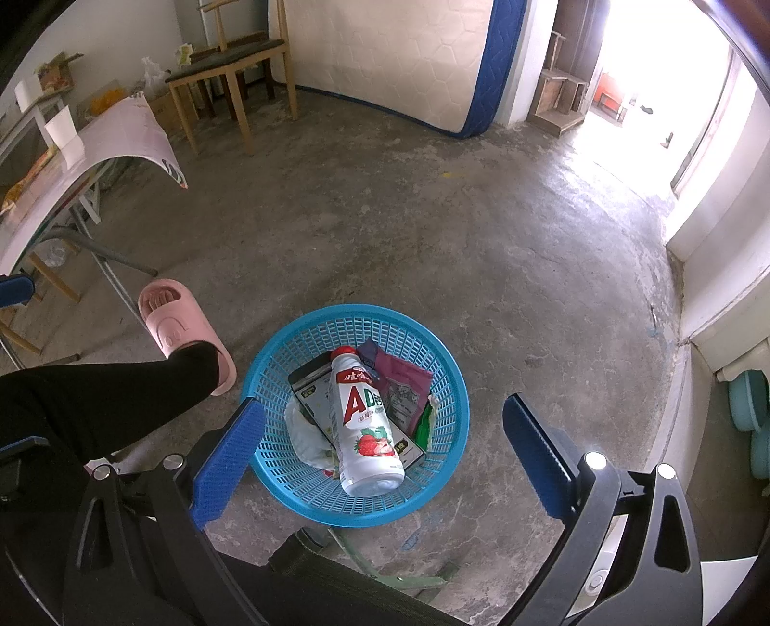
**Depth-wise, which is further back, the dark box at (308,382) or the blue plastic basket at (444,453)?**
The dark box.

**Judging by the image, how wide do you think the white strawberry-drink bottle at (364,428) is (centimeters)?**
6.2cm.

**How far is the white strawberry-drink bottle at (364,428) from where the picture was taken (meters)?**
0.292m.

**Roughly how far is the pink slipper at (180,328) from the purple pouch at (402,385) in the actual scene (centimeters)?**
38.6cm.

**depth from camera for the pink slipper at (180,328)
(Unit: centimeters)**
42.9cm.

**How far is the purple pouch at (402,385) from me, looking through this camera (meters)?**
0.386m.

